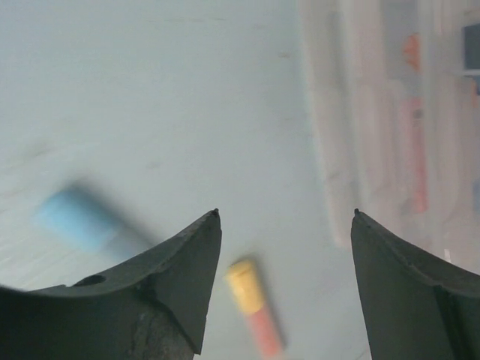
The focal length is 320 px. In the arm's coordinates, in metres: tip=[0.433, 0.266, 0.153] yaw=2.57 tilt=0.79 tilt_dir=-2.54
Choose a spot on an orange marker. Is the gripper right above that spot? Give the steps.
Orange marker: at (241, 274)
Spot straight below the gripper: (229, 175)
Gap right in the image ≈ 0.005 m
Gap up in the image ≈ -0.085 m
Image right, in the arm's axes = (cos(yaw), sin(yaw)) = (cos(2.57), sin(2.57)) = (-0.841, 0.541)
Image up, in the arm's axes = (-sin(yaw), cos(yaw)) = (-0.541, -0.841)
Move = gap right · image right + gap up · image up = 0.005 · (-0.841, 0.541) + (-0.085) · (-0.541, -0.841) = (0.042, 0.074) m
Target = tip + move = (0.433, 0.266) + (0.042, 0.074) = (0.475, 0.340) m
Length of the move = √(0.042² + 0.074²) = 0.085 m
Lined up (within 0.02 m)? 0.085 ≥ 0.02, so no
